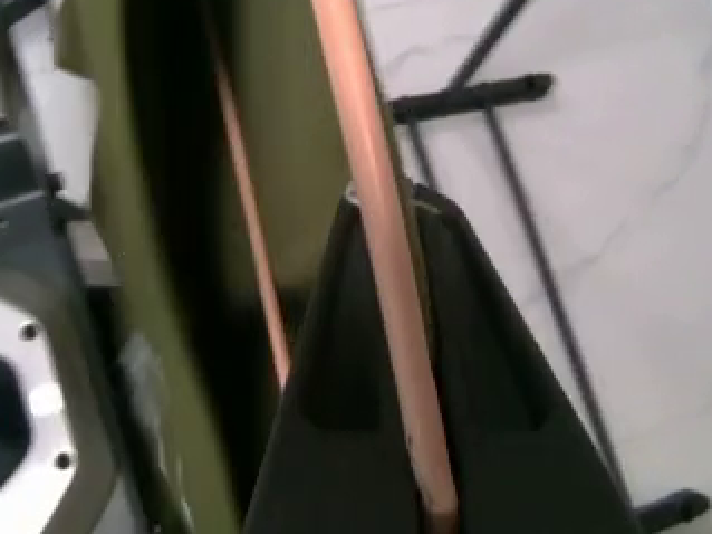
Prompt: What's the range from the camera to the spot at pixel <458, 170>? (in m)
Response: 1.18

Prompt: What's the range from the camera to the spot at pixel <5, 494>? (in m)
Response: 0.31

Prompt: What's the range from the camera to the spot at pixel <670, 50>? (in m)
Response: 1.32

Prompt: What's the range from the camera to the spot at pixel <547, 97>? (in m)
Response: 1.24

